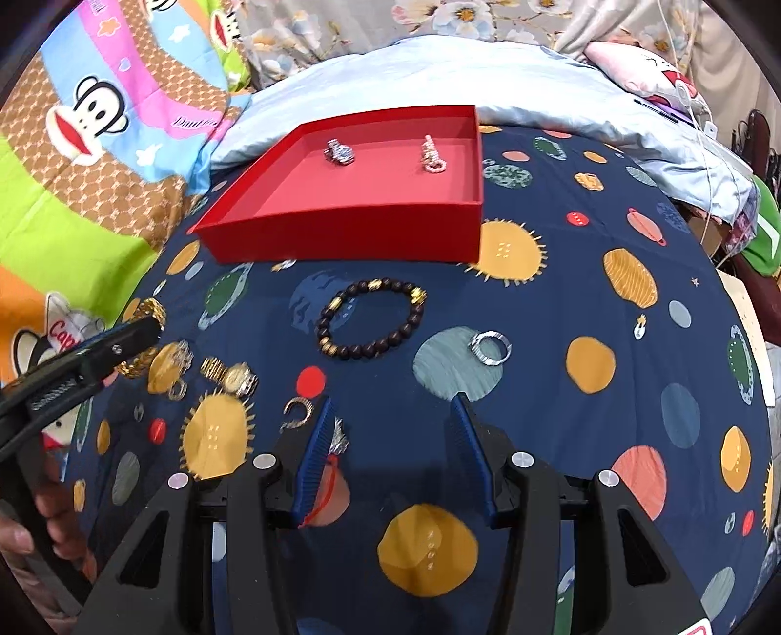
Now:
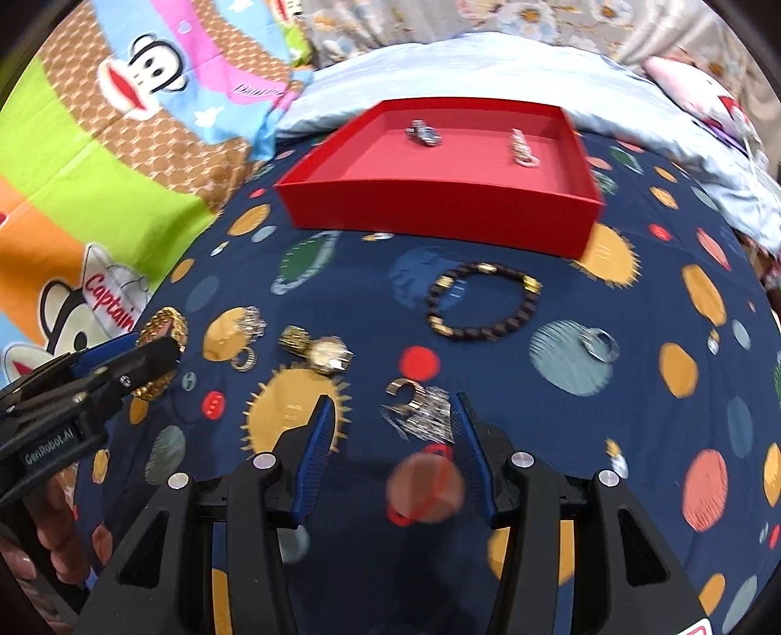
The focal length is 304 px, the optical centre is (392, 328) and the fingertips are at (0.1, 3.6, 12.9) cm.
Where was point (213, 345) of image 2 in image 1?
[155, 378]
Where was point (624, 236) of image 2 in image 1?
[532, 230]
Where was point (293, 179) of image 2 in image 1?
[209, 219]
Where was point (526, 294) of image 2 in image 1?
[413, 305]
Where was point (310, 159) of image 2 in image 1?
[225, 197]
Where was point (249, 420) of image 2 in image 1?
[183, 443]
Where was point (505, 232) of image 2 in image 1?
[392, 247]
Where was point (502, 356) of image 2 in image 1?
[384, 370]
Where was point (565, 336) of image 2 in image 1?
[453, 343]
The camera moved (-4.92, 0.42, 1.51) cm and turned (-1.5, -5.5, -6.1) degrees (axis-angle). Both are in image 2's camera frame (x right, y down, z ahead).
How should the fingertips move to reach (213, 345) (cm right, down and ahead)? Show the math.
Same point in image 1: (155, 378)
Lens distortion: too large to triangulate
Depth by eye: about 20.1 cm
Right of the camera: about -13.5 cm
Down from the camera: about 1.3 cm
Offset = (right, down, depth) - fingertips = (-13.5, 1.3, 20.1) - (0.1, 3.6, 12.9) = (-13.6, -2.3, 7.2) cm
Would closing now pinch that exact spot? no
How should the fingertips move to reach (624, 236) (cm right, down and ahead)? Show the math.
Same point in image 1: (532, 230)
Lens distortion: too large to triangulate
Depth by eye: about 18.4 cm
Right of the camera: about 18.9 cm
Down from the camera: about -7.5 cm
Offset = (right, down, depth) - fingertips = (18.9, -7.5, 18.4) - (0.1, 3.6, 12.9) = (18.8, -11.1, 5.5) cm
Would closing now pinch that exact spot? no
